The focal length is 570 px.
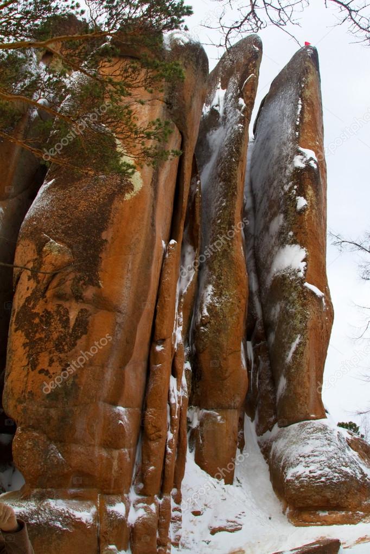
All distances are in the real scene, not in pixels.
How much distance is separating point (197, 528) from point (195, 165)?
261 inches

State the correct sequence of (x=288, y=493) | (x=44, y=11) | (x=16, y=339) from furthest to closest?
1. (x=288, y=493)
2. (x=16, y=339)
3. (x=44, y=11)

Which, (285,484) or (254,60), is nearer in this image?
(285,484)

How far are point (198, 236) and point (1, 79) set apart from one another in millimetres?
5183

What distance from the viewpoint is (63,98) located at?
673 cm

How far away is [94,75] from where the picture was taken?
6062 millimetres

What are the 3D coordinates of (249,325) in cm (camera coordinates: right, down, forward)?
(131, 99, 1160)

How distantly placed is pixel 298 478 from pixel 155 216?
4545mm

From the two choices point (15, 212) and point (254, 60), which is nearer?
point (15, 212)

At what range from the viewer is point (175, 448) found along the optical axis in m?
8.09

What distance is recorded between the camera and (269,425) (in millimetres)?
10344

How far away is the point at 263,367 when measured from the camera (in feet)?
35.9

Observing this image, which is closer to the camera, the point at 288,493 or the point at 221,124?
the point at 288,493

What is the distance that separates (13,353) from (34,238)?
1601 mm

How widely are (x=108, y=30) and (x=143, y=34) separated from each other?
74 centimetres

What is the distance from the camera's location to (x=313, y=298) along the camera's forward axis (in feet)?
34.3

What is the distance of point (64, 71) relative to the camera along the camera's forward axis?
5.73 m

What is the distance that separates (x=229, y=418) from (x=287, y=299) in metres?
2.48

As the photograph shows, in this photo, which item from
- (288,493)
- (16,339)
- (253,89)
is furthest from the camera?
(253,89)

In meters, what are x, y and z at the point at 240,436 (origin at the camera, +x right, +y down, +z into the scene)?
(1.00, 2.90, 10.33)

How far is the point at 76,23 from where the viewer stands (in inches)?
395

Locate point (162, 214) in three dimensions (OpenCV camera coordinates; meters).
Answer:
(-0.35, -0.96, 8.75)

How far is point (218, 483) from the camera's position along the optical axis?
9.36 meters
